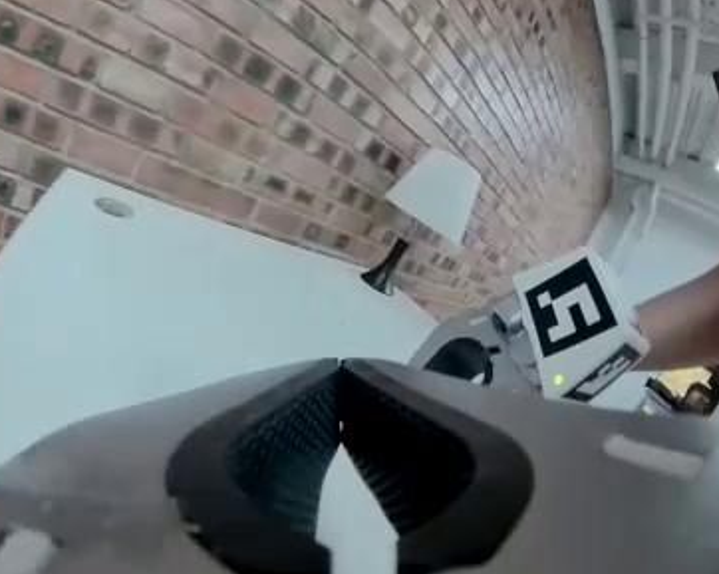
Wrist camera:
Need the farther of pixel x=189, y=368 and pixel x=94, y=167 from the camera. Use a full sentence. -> In terms of distance to the camera, between pixel x=189, y=368 and pixel x=94, y=167 the larger belongs to pixel x=94, y=167.
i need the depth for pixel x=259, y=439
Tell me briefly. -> The camera is separated from pixel x=259, y=439 by 7.2 centimetres.
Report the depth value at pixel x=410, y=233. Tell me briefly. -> From the lens, pixel x=410, y=233 is about 91.8 centimetres away.
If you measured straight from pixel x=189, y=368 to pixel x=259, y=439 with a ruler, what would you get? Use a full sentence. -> Taking depth into account, pixel x=189, y=368 and pixel x=259, y=439 are 20.3 centimetres apart.
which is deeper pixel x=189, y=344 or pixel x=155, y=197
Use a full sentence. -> From the camera's viewpoint, the farther of pixel x=189, y=344 and pixel x=155, y=197 is pixel x=155, y=197.
